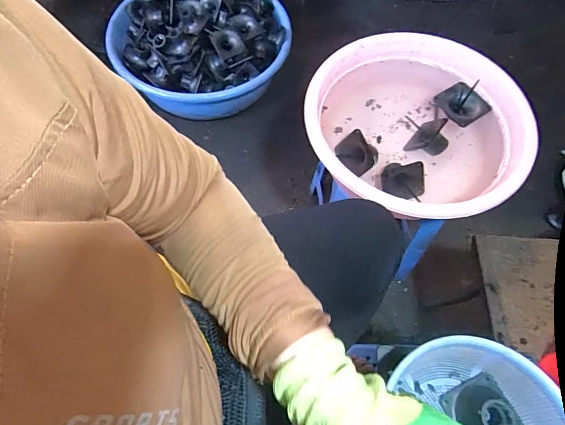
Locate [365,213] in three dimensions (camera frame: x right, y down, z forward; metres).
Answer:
(0.119, 0.002, 0.532)

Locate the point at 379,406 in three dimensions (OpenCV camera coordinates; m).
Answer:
(0.055, 0.111, 0.212)

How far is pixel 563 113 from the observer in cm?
147.4

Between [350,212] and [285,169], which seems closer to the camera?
[350,212]

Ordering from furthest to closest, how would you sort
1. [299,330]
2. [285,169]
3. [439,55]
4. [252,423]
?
[285,169] > [439,55] > [252,423] > [299,330]

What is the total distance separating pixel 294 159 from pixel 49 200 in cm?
123.6

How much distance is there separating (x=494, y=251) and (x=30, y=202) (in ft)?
2.62

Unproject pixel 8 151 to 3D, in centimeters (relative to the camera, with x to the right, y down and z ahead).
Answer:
(-10.2, -2.3, 13.8)

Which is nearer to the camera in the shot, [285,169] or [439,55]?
[439,55]

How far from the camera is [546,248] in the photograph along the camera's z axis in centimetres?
75.3

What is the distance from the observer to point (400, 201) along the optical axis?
2.084 feet

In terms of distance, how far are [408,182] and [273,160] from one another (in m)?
0.74

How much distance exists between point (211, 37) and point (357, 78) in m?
0.63

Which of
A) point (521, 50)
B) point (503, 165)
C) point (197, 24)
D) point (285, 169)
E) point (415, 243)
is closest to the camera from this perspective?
point (503, 165)

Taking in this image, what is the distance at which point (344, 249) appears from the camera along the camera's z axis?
0.53m

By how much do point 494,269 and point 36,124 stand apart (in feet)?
2.59

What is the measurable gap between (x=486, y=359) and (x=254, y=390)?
1.373ft

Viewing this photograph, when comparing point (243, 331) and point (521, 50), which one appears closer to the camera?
point (243, 331)

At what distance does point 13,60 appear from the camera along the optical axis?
14.0 centimetres

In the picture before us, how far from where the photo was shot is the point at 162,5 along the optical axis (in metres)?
1.31

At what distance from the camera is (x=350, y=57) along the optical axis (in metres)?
0.80

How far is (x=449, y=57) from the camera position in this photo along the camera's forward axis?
2.635 ft

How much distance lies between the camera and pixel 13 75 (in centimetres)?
14.0
